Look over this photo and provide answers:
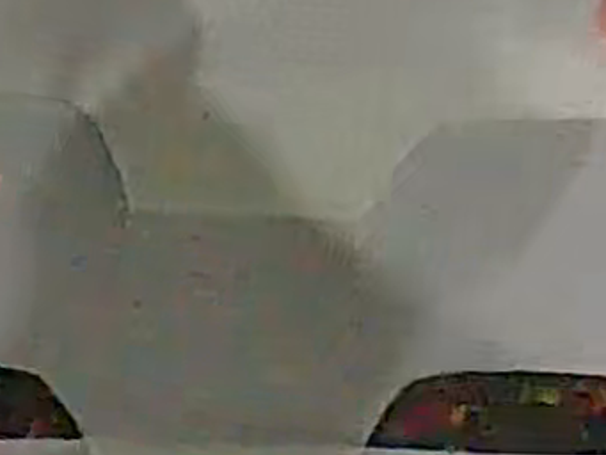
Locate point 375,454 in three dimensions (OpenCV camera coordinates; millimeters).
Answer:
(29, 91, 503)

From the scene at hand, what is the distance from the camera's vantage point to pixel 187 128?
1.697 ft

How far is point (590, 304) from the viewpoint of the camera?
0.505 m

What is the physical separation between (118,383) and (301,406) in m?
0.076

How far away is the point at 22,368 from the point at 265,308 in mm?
103

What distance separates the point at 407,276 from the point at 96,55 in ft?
0.513

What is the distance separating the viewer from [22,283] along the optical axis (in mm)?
508

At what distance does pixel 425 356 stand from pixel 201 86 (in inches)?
5.66

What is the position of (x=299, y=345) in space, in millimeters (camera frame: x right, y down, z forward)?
(-2, 49, 513)

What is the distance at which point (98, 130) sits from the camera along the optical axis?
0.514 meters

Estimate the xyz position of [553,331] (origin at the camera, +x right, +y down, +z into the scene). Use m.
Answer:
(0.100, 0.042, 0.504)

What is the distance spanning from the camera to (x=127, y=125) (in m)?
0.515

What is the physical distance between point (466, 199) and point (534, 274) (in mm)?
40

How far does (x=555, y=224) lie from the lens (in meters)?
0.504

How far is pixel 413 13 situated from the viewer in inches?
19.90

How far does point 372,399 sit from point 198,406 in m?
0.072

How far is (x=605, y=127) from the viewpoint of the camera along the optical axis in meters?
0.501

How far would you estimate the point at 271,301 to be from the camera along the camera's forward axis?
0.516m
